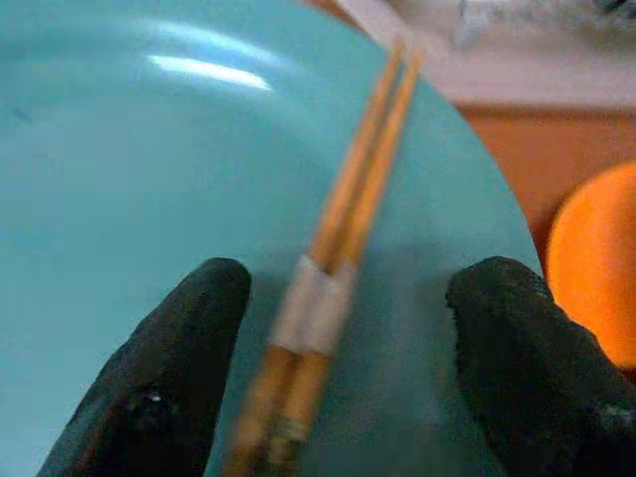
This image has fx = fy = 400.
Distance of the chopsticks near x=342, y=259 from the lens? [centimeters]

10.1 centimetres.

